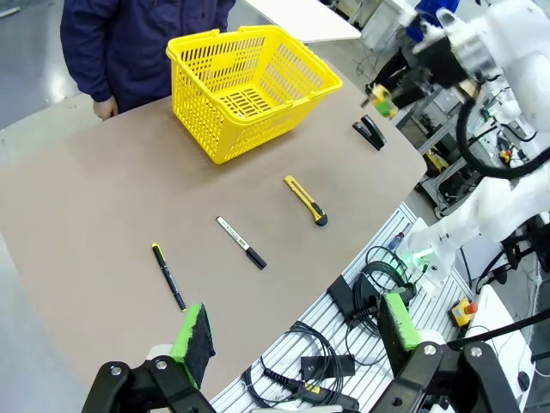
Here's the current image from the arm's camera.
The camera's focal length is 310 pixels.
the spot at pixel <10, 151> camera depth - 127.9 centimeters
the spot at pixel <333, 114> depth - 95.4 centimeters
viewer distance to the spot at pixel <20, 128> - 136.1 centimeters
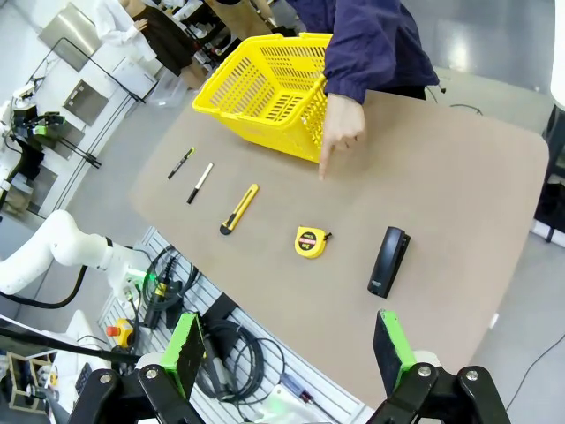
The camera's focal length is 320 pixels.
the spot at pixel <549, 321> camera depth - 93.9 centimeters
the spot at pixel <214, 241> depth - 78.1 centimeters
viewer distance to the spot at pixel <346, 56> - 50.9 centimeters
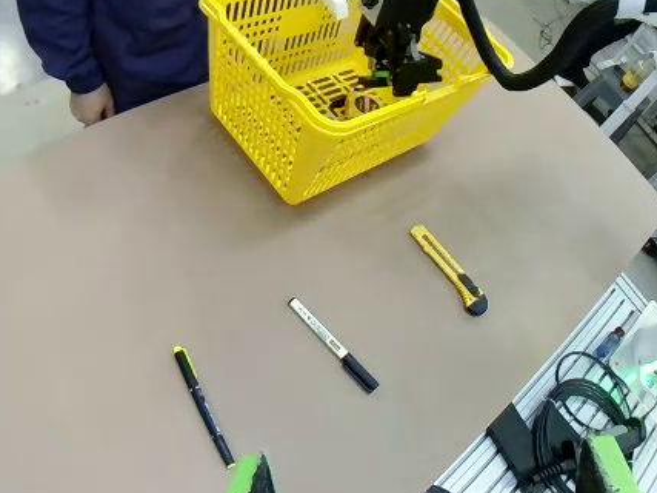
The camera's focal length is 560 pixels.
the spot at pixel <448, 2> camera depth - 73.4 centimeters
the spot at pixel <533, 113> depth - 99.0 centimeters
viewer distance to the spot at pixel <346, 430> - 56.8 centimeters
